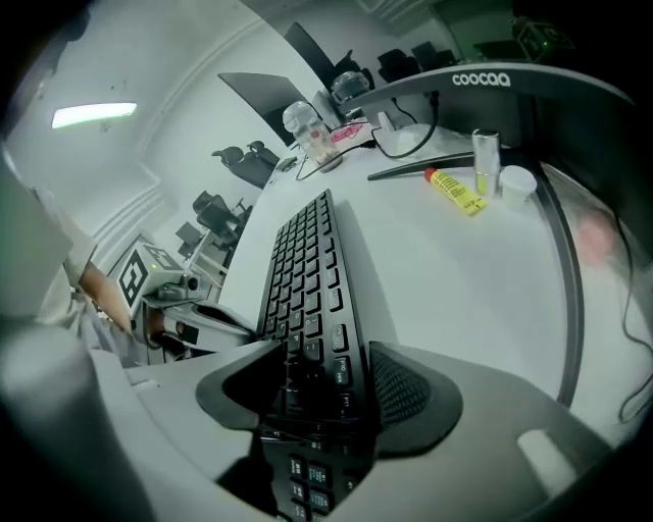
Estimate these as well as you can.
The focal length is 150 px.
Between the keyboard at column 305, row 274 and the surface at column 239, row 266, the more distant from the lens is the surface at column 239, row 266.
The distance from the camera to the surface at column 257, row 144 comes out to 1.59 m.
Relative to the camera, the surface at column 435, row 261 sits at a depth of 0.11 m.
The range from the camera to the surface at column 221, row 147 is 2.03 m.
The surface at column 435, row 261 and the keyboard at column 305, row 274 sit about 0.12 m from each other.
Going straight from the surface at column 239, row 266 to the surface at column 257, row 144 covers 2.09 m.
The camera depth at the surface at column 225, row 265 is 2.57 m.
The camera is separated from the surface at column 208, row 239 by 2.07 m.
